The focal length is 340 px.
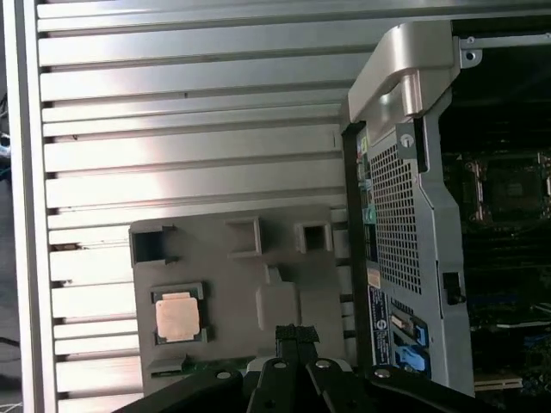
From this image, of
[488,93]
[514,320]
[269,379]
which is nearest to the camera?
[269,379]

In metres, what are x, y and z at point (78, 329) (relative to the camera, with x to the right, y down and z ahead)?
(-0.213, 0.128, 0.364)

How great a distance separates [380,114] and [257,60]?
17.2cm

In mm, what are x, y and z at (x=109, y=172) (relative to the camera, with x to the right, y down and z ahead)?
(-182, -42, 372)

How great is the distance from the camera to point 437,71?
0.21m

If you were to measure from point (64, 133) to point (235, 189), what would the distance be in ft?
0.65

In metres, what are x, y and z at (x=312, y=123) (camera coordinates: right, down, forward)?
(0.042, -0.097, 0.379)

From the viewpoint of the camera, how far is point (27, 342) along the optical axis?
1.179 feet

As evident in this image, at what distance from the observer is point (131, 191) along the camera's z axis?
371 millimetres

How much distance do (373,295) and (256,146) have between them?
202mm

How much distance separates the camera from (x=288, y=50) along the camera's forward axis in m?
0.38

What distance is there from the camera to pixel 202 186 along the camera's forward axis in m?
0.37

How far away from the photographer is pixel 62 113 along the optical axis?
0.37 m

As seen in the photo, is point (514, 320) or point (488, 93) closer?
point (514, 320)

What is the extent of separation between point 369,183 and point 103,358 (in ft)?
1.10

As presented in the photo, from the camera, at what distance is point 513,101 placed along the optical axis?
36.2 centimetres

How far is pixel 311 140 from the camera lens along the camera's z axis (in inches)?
14.87

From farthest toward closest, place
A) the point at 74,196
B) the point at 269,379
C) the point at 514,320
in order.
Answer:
the point at 74,196 > the point at 514,320 > the point at 269,379

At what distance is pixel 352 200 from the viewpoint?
0.36 meters

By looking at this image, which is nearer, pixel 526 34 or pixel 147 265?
pixel 526 34

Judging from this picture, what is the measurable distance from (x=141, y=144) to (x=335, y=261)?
24.7 centimetres

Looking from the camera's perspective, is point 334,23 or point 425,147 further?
point 334,23

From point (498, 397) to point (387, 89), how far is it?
33.7cm
